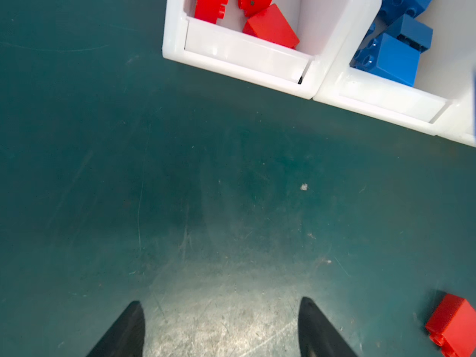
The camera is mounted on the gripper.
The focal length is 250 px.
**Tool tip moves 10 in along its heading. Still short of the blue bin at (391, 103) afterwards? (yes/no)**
no

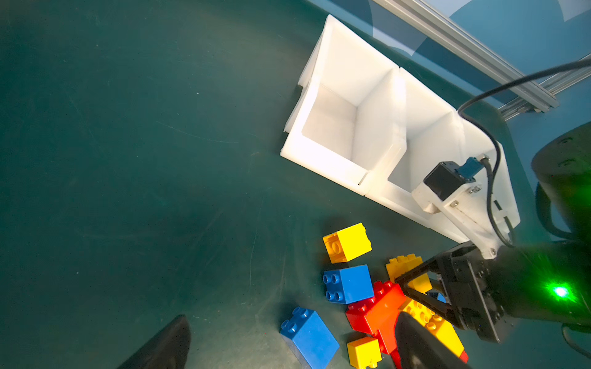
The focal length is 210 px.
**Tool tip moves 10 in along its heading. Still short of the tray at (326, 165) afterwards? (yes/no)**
no

